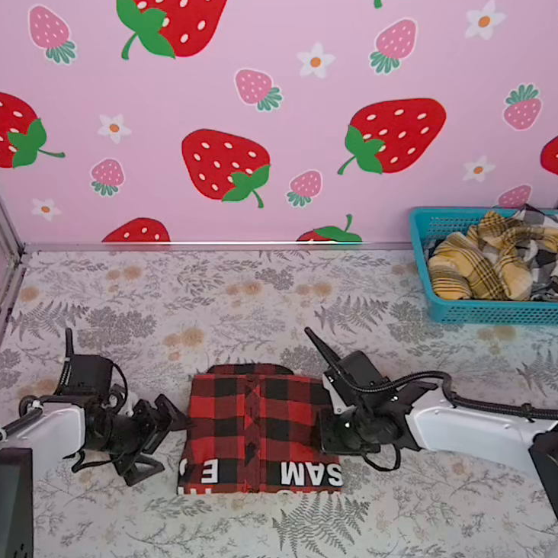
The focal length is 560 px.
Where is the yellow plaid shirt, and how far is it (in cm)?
(486, 262), 105.9 cm
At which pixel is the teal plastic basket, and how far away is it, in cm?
(479, 267), 105.8 cm
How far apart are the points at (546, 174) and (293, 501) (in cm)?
82.5
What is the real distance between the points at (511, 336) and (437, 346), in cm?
14.8
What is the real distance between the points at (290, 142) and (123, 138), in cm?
32.2
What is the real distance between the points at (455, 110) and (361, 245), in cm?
35.5
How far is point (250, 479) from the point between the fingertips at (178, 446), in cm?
13.2
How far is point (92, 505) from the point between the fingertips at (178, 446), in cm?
16.1
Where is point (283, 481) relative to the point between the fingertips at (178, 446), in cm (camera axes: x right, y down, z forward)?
16.7, 4.1, -4.8
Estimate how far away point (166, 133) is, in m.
1.062
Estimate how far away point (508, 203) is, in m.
1.193
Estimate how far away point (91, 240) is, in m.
1.266
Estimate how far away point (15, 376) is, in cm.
102.6
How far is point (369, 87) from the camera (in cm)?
98.8
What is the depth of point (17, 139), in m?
1.060
